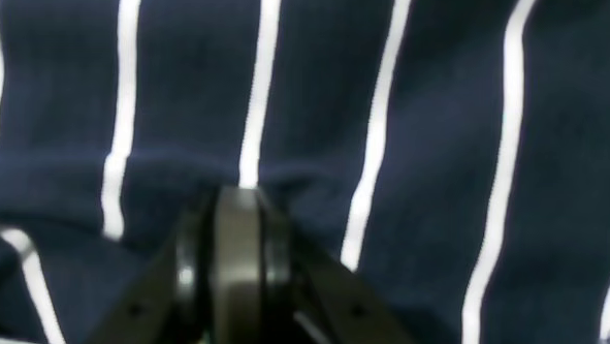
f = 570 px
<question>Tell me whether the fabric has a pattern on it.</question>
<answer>Yes, it does.</answer>
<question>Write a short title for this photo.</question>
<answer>Gripper over dark striped fabric</answer>
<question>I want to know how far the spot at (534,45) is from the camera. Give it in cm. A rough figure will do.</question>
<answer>approximately 13 centimetres</answer>
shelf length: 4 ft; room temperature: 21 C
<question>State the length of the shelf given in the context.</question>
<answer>4 ft</answer>
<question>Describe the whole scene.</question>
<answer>Dark navy fabric with thin white stripes fills the view, with some folds in it. A blurry dark gripper reaches in from the bottom edge, close to the fabric.</answer>
